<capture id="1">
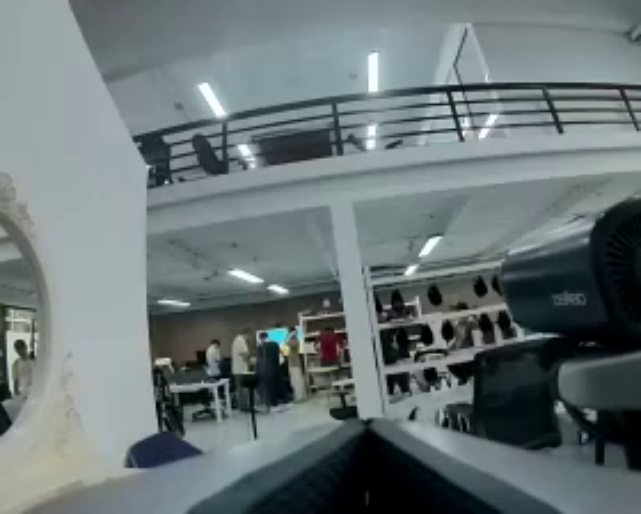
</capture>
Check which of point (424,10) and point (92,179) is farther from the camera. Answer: point (424,10)
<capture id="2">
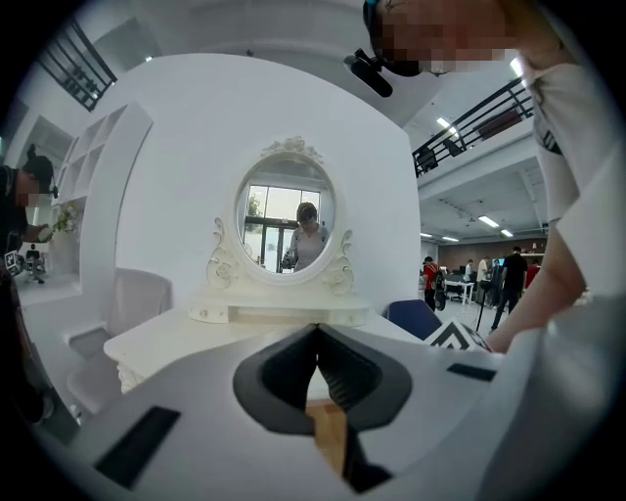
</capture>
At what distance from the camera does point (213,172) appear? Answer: 0.57m
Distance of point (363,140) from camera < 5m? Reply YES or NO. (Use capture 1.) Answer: YES
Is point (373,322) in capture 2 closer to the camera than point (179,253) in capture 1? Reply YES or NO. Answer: YES
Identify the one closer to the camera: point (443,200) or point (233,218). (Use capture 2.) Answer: point (233,218)
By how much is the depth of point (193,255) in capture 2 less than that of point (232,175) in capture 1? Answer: 2.70m
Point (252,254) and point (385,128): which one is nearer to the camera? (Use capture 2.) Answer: point (252,254)
